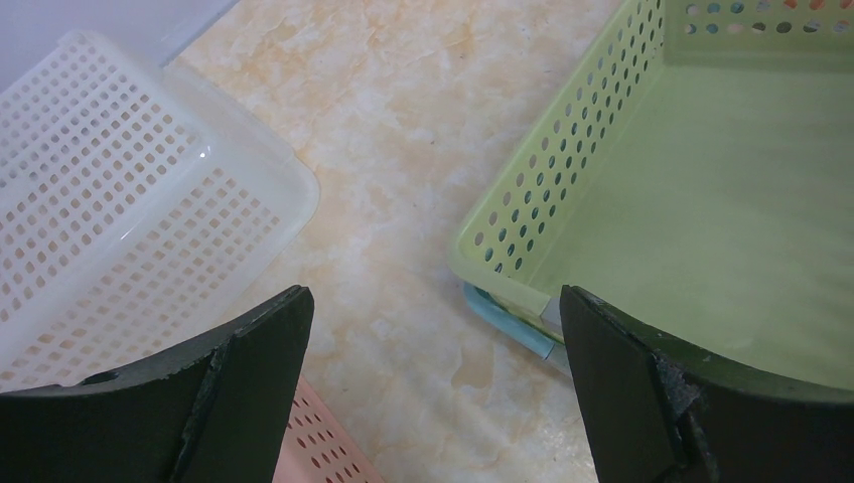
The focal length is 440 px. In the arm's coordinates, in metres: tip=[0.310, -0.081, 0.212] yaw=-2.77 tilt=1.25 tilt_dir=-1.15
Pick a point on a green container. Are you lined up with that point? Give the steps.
Green container: at (668, 200)
Spot straight below the gripper: (477, 361)
Error right in the image ≈ 0.146 m
Error up in the image ≈ 0.106 m
Image right, in the arm's axes = (cos(yaw), sin(yaw)) = (cos(-2.77), sin(-2.77)) = (-0.932, -0.363)
Image up, in the arm's axes = (-sin(yaw), cos(yaw)) = (0.363, -0.932)
Move = error right × image right + error up × image up = 0.146 × (-0.932, -0.363) + 0.106 × (0.363, -0.932) = (-0.098, -0.152) m
New position = tip + move = (0.310, -0.081) + (-0.098, -0.152) = (0.212, -0.233) m
Length of the move = √((-0.098)² + (-0.152)²) = 0.181 m
Lined up (within 0.02 m)? 0.181 ≥ 0.02, so no
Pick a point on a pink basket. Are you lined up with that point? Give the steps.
Pink basket: at (321, 458)
Spot straight below the gripper: (477, 361)
Error right in the image ≈ -0.095 m
Error up in the image ≈ -0.063 m
Image right, in the arm's axes = (cos(yaw), sin(yaw)) = (cos(-2.77), sin(-2.77)) = (-0.932, -0.363)
Image up, in the arm's axes = (-sin(yaw), cos(yaw)) = (0.363, -0.932)
Move = error right × image right + error up × image up = -0.095 × (-0.932, -0.363) + (-0.063) × (0.363, -0.932) = (0.066, 0.093) m
New position = tip + move = (0.310, -0.081) + (0.066, 0.093) = (0.376, 0.012) m
Length of the move = √(0.066² + 0.093²) = 0.114 m
Lined up (within 0.02 m)? 0.114 ≥ 0.02, so no
